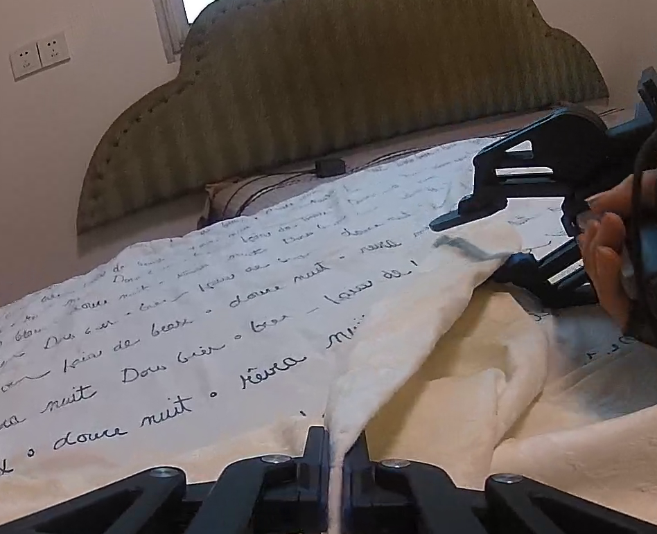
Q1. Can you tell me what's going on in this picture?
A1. Two black grippers, one with a person's hand beside it, are holding a cream cloth over a bed covered with a white fabric printed with handwriting-style text.

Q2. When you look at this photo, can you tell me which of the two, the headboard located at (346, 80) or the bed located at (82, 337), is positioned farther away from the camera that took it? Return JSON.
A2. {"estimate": "headboard"}

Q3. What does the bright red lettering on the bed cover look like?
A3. The lettering isn't red; it is dark, cursive-style writing on white fabric.

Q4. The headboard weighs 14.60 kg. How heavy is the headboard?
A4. The headboard weighs 14.60 kg.

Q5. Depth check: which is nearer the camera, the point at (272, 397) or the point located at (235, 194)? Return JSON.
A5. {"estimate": "point at (272, 397)"}

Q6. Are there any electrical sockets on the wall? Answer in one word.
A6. Yes

